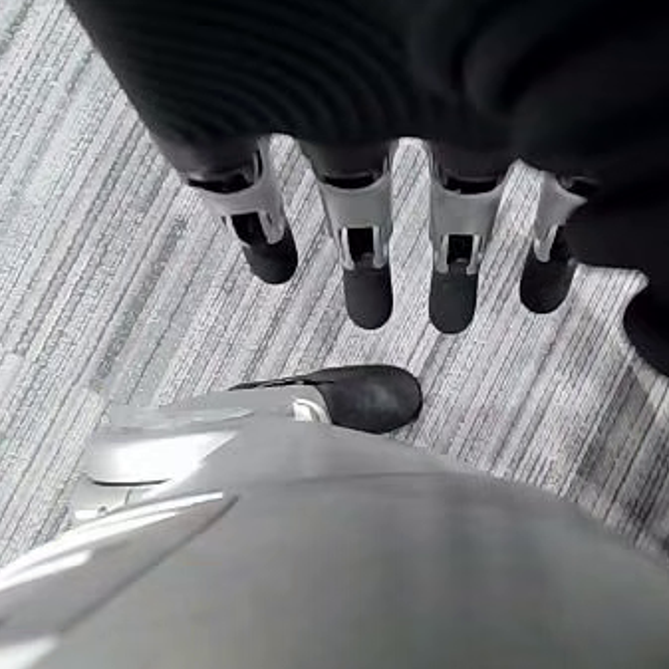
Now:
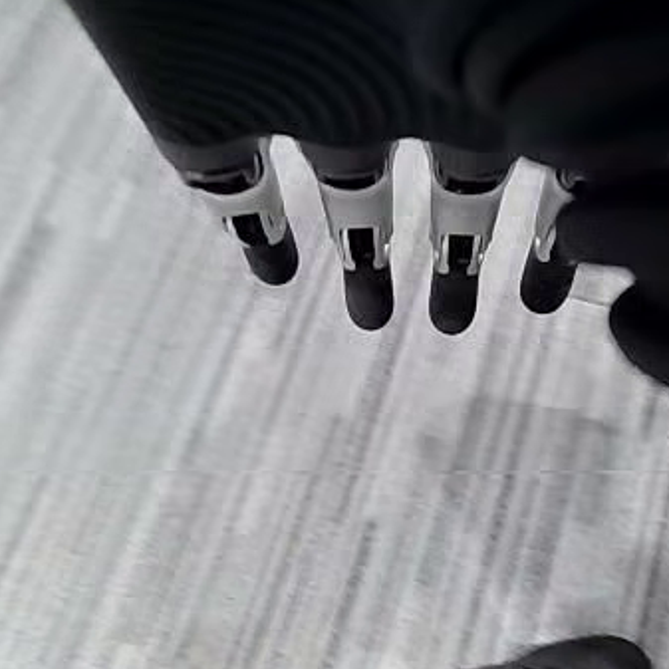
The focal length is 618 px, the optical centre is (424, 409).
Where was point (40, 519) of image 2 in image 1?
out of view
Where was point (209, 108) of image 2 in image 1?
on the gripper
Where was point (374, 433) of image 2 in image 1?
hidden
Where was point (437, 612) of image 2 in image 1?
[234, 322]
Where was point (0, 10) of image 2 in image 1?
out of view
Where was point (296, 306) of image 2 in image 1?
out of view
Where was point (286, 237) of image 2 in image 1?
on the gripper
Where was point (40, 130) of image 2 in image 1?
out of view
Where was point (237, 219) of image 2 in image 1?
on the gripper
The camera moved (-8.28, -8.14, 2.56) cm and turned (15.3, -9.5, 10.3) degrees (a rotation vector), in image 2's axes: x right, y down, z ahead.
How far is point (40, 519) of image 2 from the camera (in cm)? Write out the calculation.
Match in image 1: out of view, so can't triangulate
Estimated depth: about 57.1 cm
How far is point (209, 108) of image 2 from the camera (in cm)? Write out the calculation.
Match in image 1: it moves with the camera, so can't triangulate
Estimated depth: about 8.1 cm
